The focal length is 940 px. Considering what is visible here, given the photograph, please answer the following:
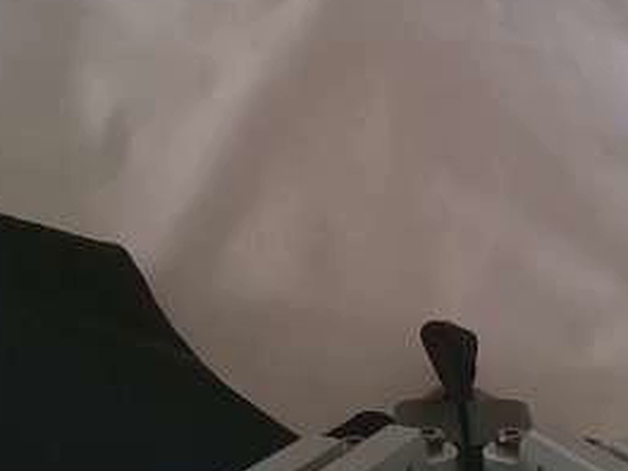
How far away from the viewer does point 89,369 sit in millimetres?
210

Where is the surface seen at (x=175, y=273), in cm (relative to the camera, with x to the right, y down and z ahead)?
(-3.4, 0.9, 24.1)

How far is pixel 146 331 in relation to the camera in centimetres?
22.5

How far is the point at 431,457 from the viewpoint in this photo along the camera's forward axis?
0.16 m

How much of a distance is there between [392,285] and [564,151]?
7.9 centimetres

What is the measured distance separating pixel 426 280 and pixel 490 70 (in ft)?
0.31

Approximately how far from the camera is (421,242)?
0.25 meters

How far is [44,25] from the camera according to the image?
12.11 inches

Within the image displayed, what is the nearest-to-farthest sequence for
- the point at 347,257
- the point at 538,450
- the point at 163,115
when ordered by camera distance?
the point at 538,450, the point at 347,257, the point at 163,115

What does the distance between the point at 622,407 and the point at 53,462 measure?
0.12 metres

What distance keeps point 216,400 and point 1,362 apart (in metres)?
0.05

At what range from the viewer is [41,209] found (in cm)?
25.5

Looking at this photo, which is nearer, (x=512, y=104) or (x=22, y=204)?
(x=22, y=204)

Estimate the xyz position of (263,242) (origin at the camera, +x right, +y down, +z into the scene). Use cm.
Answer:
(-1.3, 0.2, 24.9)

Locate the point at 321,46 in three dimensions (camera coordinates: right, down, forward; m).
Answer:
(0.003, -0.061, 0.303)

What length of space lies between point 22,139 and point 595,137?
6.71 inches

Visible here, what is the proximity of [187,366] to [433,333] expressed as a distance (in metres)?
0.06

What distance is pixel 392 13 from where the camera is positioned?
0.32m

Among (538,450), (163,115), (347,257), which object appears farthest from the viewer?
(163,115)

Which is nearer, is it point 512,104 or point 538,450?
point 538,450

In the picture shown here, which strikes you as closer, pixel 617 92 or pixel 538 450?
pixel 538 450

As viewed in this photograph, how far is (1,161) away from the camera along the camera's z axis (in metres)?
0.27

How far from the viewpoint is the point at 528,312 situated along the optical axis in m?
0.24
